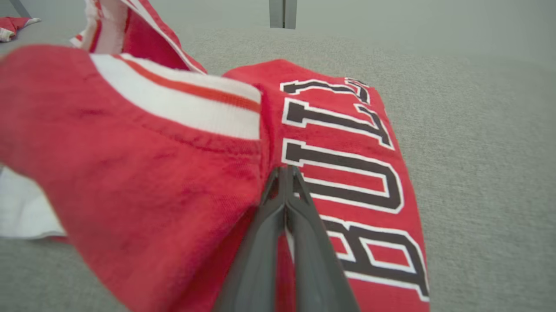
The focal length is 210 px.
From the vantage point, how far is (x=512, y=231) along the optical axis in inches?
4.75

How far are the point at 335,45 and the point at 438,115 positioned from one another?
0.158 meters

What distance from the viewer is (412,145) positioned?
15.9cm

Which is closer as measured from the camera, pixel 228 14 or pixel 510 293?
pixel 510 293

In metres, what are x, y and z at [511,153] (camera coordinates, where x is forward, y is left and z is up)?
(0.159, -0.183, 0.001)

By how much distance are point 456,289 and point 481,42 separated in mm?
690

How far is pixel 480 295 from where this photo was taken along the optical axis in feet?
0.334

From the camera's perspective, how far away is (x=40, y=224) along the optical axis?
124mm

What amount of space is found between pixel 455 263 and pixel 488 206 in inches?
1.99

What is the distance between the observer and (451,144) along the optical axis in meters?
0.162

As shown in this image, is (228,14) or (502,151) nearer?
(502,151)

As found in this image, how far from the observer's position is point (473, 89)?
21.7cm

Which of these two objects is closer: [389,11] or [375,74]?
[375,74]

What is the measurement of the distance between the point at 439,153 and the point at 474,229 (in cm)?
5.7

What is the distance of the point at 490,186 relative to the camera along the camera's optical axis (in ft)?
0.457

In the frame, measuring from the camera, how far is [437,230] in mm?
121

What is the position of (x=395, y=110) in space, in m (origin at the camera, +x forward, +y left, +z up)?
(0.186, -0.103, 0.038)

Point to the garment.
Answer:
[173, 173]
